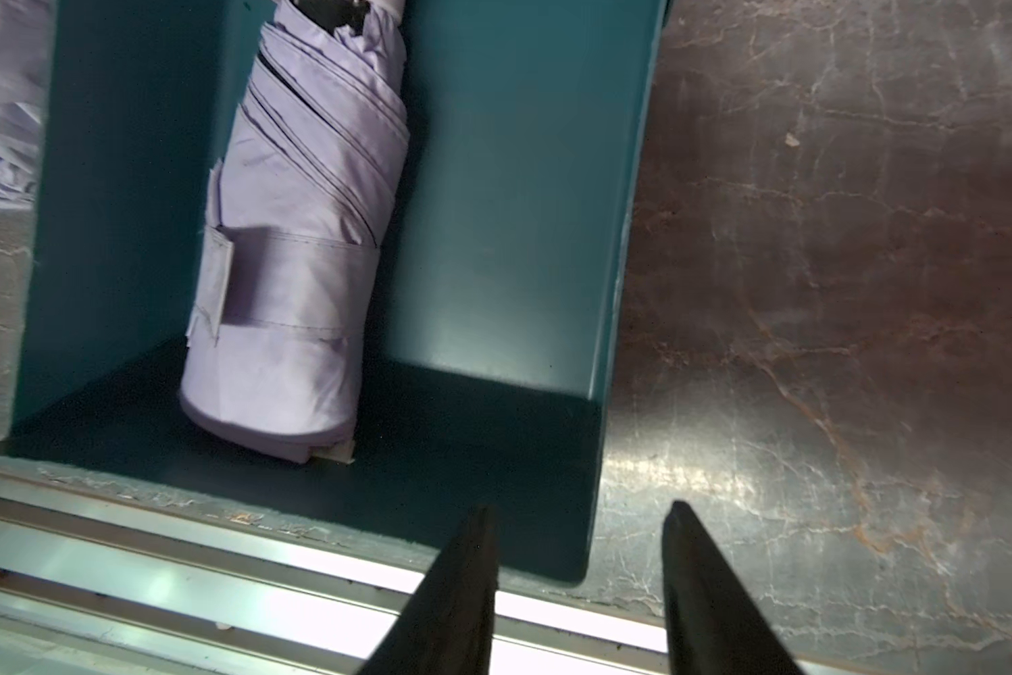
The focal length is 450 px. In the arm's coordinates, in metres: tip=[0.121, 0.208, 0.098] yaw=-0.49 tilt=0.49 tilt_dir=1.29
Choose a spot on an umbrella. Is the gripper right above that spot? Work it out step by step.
Umbrella: pixel (304, 181)
Spot straight below the gripper: (600, 414)
Offset right in the image ≈ -0.098 m
Offset up in the image ≈ 0.079 m
Image right, in the arm's axes = (cos(yaw), sin(yaw)) = (cos(-0.49), sin(-0.49)) = (0.882, -0.471)
Image up, in the arm's axes = (-sin(yaw), cos(yaw)) = (0.471, 0.882)
Move = offset right * image right + offset up * image up = -0.098 * (0.882, -0.471) + 0.079 * (0.471, 0.882) = (-0.049, 0.116) m
Goal = tip + move = (0.121, 0.208) + (-0.049, 0.116) = (0.072, 0.324) m
Distance to move = sqrt((-0.049)^2 + 0.116^2) = 0.126 m
Lined up (within 0.02 m)? 0.126 >= 0.02, so no
